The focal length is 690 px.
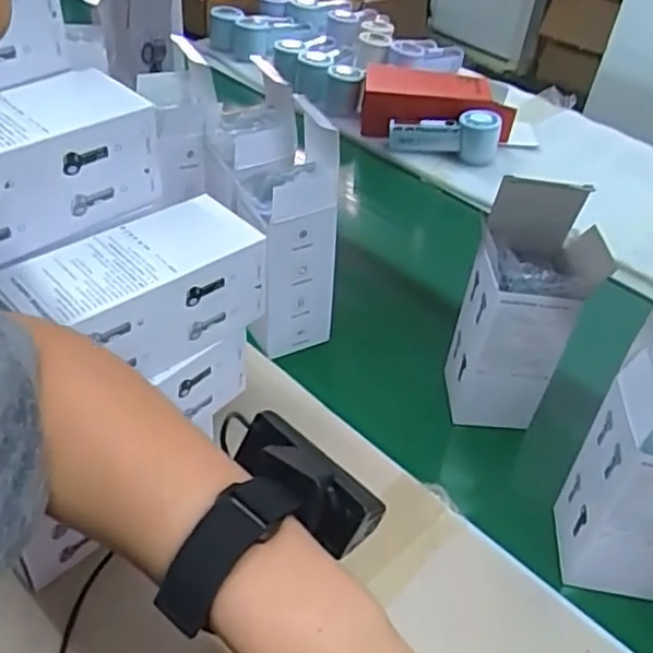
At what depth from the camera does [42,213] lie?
16.65 inches

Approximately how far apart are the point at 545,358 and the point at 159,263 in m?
0.33

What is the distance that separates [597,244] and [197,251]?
32.4cm

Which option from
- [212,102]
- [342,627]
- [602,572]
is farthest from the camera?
[212,102]

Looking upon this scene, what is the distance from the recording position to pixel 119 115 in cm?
43.0

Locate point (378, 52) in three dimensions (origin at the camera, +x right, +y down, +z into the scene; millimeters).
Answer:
(88, -463, 1164)

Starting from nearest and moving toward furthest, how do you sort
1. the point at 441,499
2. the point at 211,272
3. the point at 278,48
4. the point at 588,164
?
the point at 211,272
the point at 441,499
the point at 588,164
the point at 278,48

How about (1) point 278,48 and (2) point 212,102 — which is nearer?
(2) point 212,102

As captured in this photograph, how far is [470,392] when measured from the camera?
0.64 metres

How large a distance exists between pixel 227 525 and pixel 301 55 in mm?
987

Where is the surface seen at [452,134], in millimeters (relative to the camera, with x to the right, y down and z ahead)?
(184, -279, 1003)

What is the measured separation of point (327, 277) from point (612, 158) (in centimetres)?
61.6

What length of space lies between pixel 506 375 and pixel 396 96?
0.56m

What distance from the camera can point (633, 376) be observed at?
1.546 feet

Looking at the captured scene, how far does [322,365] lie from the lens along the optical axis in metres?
0.94

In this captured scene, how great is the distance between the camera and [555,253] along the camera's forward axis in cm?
58.7

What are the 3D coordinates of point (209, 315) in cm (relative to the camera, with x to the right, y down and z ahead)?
(-8.0, -0.8, 46.8)

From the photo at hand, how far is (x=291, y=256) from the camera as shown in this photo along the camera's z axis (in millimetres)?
626

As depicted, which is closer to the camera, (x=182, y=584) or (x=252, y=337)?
(x=182, y=584)

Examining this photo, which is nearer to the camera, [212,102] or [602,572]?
[602,572]

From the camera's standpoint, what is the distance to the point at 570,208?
0.55 meters

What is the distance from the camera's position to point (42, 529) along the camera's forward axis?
462mm

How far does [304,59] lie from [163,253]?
76.3 cm
